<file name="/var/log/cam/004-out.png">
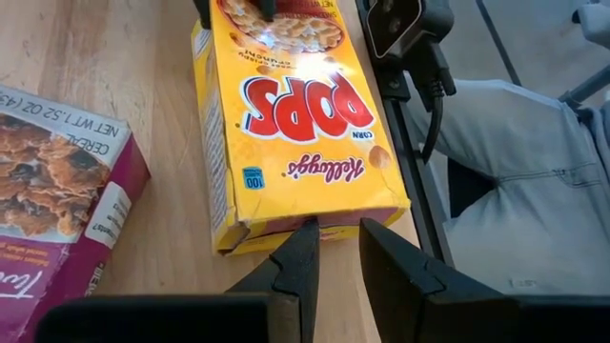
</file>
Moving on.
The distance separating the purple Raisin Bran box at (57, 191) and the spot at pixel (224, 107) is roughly 6 cm.
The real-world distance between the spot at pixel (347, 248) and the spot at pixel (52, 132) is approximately 13 cm.
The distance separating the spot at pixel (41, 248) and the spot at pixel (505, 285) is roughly 57 cm.
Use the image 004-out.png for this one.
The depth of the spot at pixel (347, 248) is 15 cm.
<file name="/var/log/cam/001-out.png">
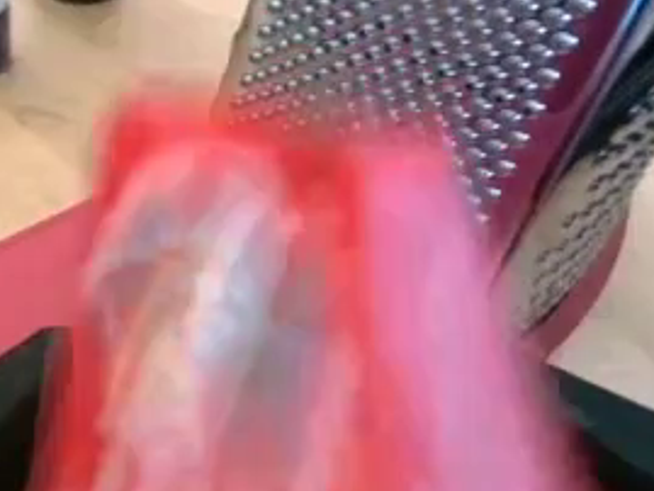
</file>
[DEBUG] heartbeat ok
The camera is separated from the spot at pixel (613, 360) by 23 cm.
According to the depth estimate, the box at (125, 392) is 8 cm from the camera.
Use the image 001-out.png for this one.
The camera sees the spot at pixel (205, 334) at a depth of 8 cm.
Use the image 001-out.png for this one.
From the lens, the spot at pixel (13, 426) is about 7 cm away.
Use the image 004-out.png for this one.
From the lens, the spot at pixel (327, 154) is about 12 cm away.
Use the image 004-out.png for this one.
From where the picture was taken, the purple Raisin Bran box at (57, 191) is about 9 cm away.
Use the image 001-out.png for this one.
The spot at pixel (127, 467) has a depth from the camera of 7 cm.
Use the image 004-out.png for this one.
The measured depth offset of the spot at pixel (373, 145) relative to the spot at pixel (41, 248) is 5 cm.
